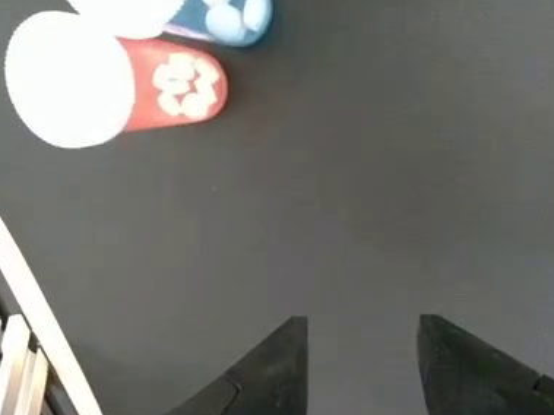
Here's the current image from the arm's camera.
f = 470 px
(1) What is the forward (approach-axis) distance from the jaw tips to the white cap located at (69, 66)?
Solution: 0.9 cm.
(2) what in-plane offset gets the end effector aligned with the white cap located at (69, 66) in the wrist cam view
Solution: 6.2 cm left, 5.7 cm up.
